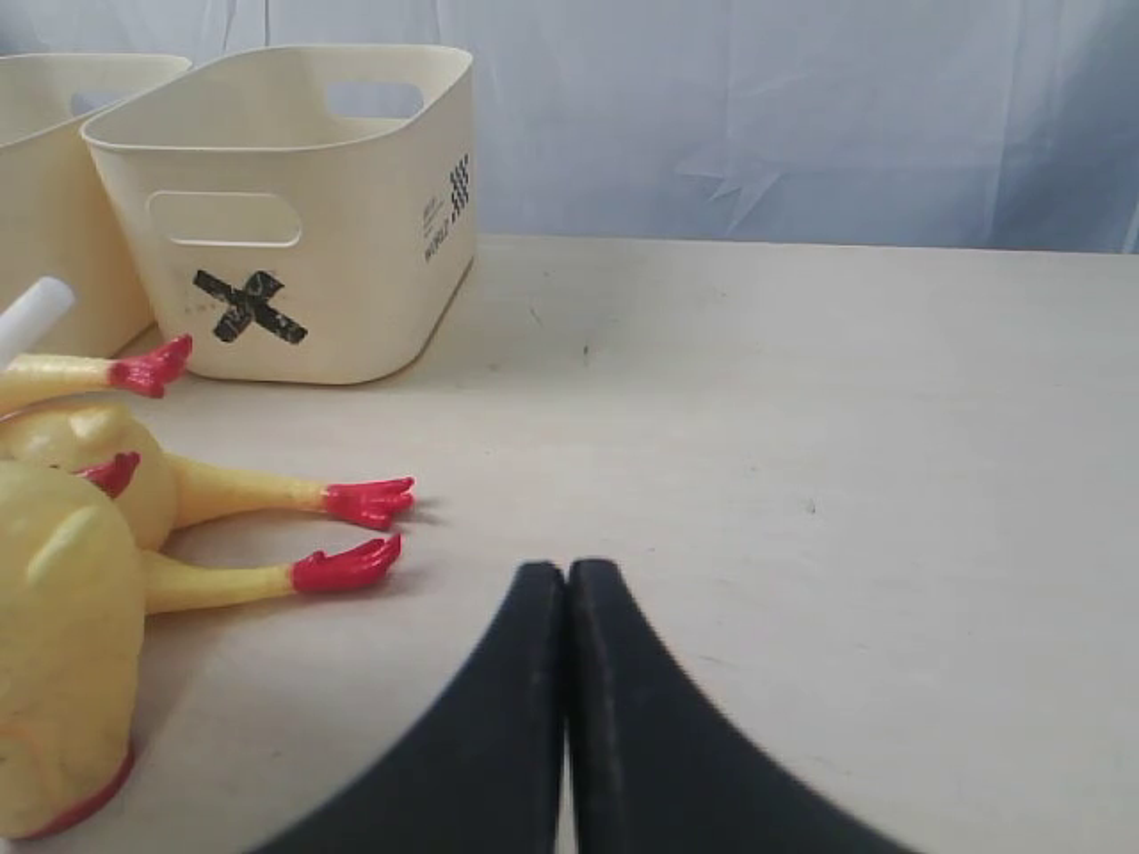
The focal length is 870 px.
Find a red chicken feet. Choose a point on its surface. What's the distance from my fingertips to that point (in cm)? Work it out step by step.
Where the fingertips would meet: pixel (562, 624), depth ≈ 12.0 cm
Red chicken feet: pixel (358, 568), depth ≈ 36.6 cm
Forward = object depth - fingertip depth = 36.6 - 12.0 = 24.6 cm
Right of the fingertips ≈ -8.6 cm
Down from the fingertips ≈ 4.2 cm
Straight-line distance = √(forward² + right² + down²) = √(24.6² + (-8.6)² + 4.2²) = 26.4 cm
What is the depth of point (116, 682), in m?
0.272
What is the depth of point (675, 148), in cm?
76.5
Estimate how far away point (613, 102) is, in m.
0.756
